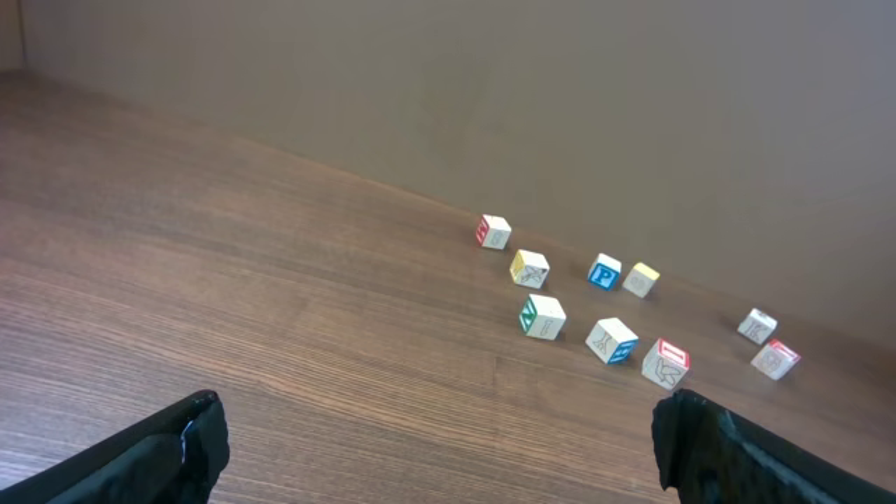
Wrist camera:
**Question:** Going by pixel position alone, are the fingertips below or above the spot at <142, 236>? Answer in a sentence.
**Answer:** In the image, the fingertips are below the spot at <142, 236>.

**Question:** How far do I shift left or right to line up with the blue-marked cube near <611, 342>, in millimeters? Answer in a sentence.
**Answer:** The side offset from the fingertips to the blue-marked cube near <611, 342> works out to 150 millimeters to the right.

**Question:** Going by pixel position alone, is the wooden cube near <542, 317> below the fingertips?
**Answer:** No.

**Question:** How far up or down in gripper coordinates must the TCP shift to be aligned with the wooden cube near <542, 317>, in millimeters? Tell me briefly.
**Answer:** You'd move 165 millimeters down.

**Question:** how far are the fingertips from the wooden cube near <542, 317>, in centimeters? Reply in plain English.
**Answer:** Straight-line range from the fingertips to the wooden cube near <542, 317>: 33.5 centimeters.

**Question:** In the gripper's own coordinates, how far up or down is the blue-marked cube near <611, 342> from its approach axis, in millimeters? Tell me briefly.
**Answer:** The gripper should go 190 millimeters down.

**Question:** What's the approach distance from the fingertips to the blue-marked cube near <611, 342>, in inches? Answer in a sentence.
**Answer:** Measured along the approach axis, the fingertips are short of the blue-marked cube near <611, 342> by 10.8 inches.

